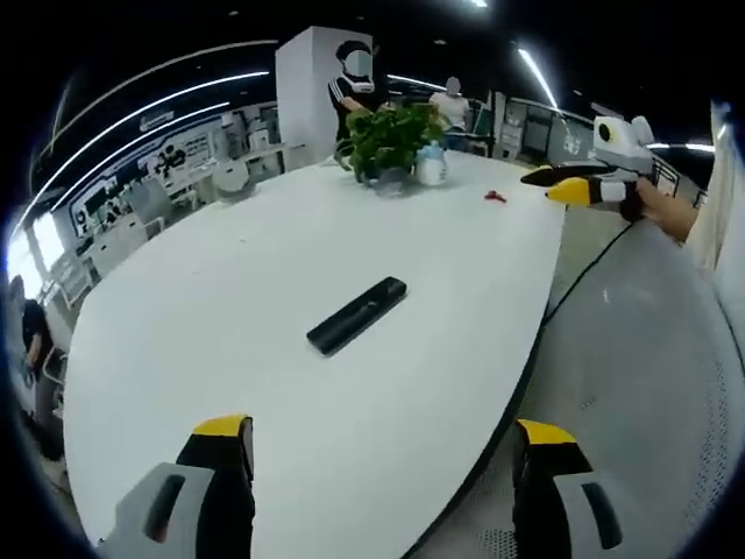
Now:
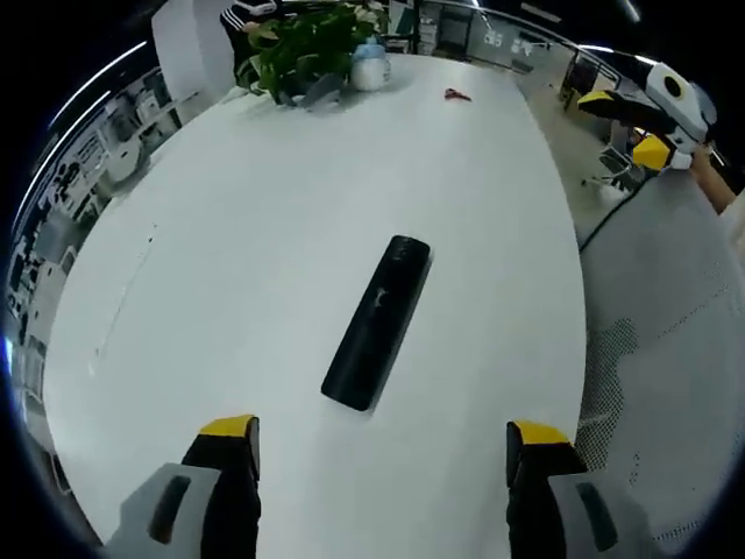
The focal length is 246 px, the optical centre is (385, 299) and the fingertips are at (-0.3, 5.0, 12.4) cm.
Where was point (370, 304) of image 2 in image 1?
[361, 306]
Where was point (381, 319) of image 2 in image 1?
[364, 315]
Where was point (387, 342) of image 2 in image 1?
[357, 324]
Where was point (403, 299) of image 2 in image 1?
[378, 309]
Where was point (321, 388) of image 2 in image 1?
[307, 334]
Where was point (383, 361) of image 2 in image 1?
[350, 334]
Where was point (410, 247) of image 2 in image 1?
[396, 283]
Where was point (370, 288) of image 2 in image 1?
[362, 297]
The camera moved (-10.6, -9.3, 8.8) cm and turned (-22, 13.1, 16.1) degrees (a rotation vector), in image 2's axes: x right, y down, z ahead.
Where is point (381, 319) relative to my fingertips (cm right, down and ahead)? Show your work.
In image 1: (364, 315)
Lens distortion: small
Corrected for the turn = (364, 315) rotated by (22, -13.1, -16.1) degrees = (295, 232)
Parallax in y = 232 − 319 = -87 px
Pixels from centre = 232 − 299 = -67 px
Depth = (focal length × move down − pixels from centre × move ahead) ÷ parallax = (246 × (-9.3) − (-67) × 8.8) ÷ (-87) = (-2287.8 − (-589.6)) ÷ (-87) = -1698.2 ÷ (-87) = 19.5 cm
Right of the camera = (x − centre x) × depth ÷ focal length = (381 − 385) × 19.5 ÷ 246 = -0.3 cm
Down from the camera = (y − centre y) × depth ÷ focal length = (319 − 299) × 19.5 ÷ 246 = 1.6 cm
From the fingertips = (right, down, depth) − fingertips = (-0.3, 1.6, 19.5) − (-0.3, 5.0, 12.4) = (0.0, -3.4, 7.1) cm
Between the fingers? no
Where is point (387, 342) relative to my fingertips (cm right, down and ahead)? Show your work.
In image 1: (357, 324)
Lens distortion: small
Corrected for the turn = (357, 324) rotated by (22, -13.1, -16.1) degrees = (291, 243)
Parallax in y = 243 − 342 = -99 px
Pixels from centre = 243 − 299 = -56 px
Depth = (focal length × move down − pixels from centre × move ahead) ÷ parallax = (246 × (-9.3) − (-56) × 8.8) ÷ (-99) = (-2287.8 − (-492.8)) ÷ (-99) = -1795 ÷ (-99) = 18.1 cm
Right of the camera = (x − centre x) × depth ÷ focal length = (387 − 385) × 18.1 ÷ 246 = 0.1 cm
Down from the camera = (y − centre y) × depth ÷ focal length = (342 − 299) × 18.1 ÷ 246 = 3.2 cm
From the fingertips = (right, down, depth) − fingertips = (0.1, 3.2, 18.1) − (-0.3, 5.0, 12.4) = (0.4, -1.8, 5.7) cm
Between the fingers? no
